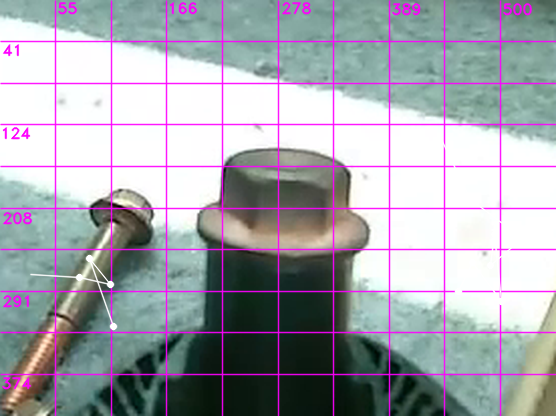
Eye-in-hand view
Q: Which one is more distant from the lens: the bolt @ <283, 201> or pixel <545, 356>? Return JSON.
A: {"value": "pixel <545, 356>"}
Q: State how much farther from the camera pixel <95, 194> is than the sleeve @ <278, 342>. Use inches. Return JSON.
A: {"value_in": 7.5}
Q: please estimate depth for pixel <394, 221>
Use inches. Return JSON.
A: {"value_in": 11.5}
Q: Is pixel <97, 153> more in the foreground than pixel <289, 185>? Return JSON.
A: {"value": false}
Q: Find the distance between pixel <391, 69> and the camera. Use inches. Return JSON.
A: {"value_in": 13.6}
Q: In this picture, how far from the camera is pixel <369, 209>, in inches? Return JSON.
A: {"value_in": 11.7}
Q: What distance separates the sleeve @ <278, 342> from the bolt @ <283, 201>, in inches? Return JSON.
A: {"value_in": 0.7}
